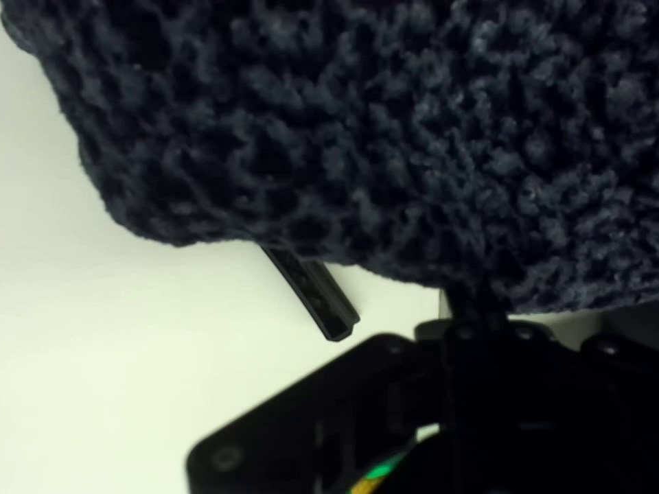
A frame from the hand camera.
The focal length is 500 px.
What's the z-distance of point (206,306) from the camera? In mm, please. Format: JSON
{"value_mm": 269}
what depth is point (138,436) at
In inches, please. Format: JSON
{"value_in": 11.5}
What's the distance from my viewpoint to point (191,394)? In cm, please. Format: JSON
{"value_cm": 28.4}
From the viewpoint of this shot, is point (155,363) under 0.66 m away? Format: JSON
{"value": true}
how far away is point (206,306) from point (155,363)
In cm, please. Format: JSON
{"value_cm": 4.4}
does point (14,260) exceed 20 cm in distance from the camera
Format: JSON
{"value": true}
